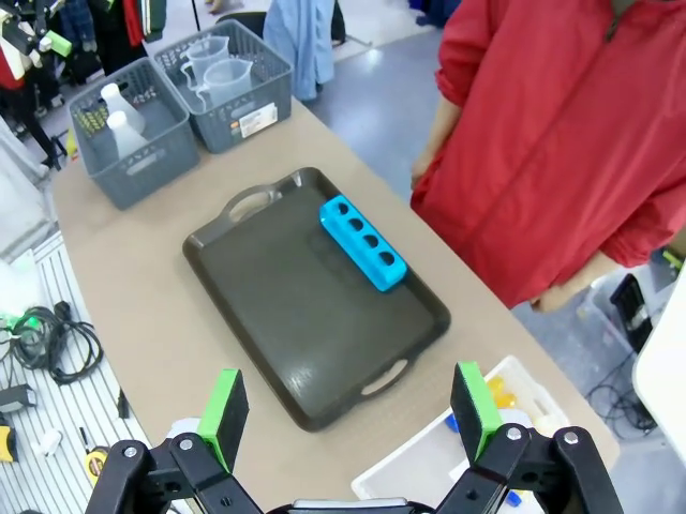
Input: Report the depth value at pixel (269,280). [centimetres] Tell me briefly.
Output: The z-distance from the camera to pixel (269,280) is 63.0cm.
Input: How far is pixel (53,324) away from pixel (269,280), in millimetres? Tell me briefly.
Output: distance from pixel (53,324) to pixel (269,280) is roughly 543mm
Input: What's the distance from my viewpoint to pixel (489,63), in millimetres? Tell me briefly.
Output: From the viewpoint of this photo, pixel (489,63) is 533mm away.
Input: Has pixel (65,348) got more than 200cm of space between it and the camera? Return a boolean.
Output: False
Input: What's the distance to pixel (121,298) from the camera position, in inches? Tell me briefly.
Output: The estimated depth of pixel (121,298) from the camera is 24.1in.
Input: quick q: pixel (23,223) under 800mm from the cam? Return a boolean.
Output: False
